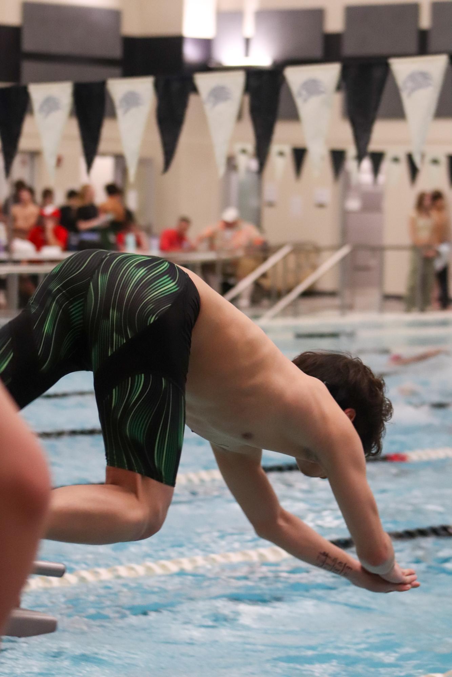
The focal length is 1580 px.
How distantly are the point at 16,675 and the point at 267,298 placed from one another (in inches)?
603

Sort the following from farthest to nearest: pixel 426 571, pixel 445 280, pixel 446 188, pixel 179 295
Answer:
pixel 446 188 > pixel 445 280 > pixel 426 571 > pixel 179 295

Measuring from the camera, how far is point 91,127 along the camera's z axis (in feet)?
38.6

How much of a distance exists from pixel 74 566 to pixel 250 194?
22538 mm

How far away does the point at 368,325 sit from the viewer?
672 inches

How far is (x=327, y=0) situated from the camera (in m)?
24.2

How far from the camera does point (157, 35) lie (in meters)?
24.6

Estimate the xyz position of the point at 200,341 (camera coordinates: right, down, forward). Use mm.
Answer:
(-51, 6, 3093)

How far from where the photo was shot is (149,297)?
3.01 metres

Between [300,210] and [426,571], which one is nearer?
[426,571]

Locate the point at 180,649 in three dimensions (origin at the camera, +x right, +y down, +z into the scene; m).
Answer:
(-0.12, 0.82, 4.15)

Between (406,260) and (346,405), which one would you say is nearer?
(346,405)

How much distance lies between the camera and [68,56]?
23.1 metres

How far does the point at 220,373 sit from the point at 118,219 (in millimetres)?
13179

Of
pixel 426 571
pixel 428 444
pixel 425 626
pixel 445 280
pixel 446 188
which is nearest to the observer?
pixel 425 626

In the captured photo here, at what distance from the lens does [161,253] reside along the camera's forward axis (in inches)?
678

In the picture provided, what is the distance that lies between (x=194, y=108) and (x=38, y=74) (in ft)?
12.4

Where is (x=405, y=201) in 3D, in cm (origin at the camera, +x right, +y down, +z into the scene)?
(286, -220, 2525)

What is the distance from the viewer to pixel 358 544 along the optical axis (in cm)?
348

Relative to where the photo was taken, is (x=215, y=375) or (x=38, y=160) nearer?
(x=215, y=375)

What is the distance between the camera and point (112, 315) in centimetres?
298

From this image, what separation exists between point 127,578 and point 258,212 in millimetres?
22573

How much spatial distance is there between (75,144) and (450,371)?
1167 cm
